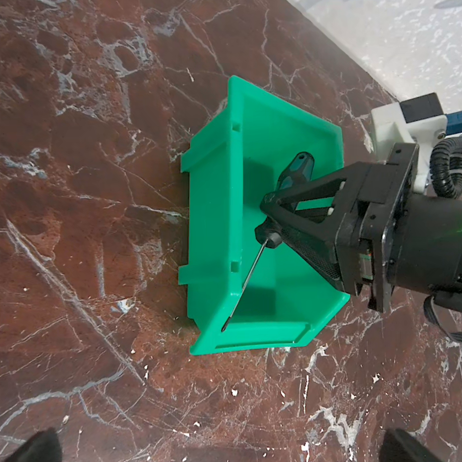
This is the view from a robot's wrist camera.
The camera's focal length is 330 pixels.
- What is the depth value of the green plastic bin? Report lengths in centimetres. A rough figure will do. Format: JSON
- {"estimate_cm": 22}
